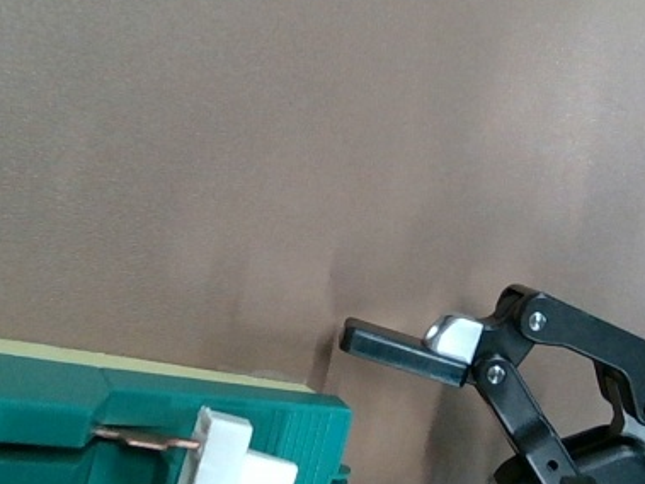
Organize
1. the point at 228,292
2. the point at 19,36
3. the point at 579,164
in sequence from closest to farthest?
the point at 19,36 → the point at 228,292 → the point at 579,164

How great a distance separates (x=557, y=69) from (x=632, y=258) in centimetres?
9.4

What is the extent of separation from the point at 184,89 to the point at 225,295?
0.058 m

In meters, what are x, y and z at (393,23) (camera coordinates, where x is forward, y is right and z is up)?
(0.210, 0.023, 0.070)

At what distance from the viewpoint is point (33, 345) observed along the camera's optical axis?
16.8 centimetres

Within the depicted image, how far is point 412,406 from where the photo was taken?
228mm

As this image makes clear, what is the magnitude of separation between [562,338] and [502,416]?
0.028m

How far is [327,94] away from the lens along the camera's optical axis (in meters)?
0.201

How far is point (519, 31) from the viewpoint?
0.236 m

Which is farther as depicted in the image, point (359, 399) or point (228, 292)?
point (359, 399)

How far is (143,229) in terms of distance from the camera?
0.591 ft

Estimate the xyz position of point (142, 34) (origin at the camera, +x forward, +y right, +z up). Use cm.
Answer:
(17.6, -4.5, 5.3)

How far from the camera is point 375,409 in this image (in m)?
0.221

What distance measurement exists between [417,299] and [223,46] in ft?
0.335

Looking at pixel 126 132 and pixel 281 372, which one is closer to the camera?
pixel 126 132

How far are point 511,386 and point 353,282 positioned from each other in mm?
60

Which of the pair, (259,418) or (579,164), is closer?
(259,418)

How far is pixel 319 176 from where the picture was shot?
20.3 cm

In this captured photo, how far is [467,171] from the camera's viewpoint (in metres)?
0.230

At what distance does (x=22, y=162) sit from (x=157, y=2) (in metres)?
0.052

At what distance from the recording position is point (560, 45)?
0.808 ft

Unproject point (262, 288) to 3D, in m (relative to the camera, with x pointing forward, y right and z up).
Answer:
(0.198, -0.017, -0.014)

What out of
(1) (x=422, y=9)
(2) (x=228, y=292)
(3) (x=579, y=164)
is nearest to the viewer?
(2) (x=228, y=292)
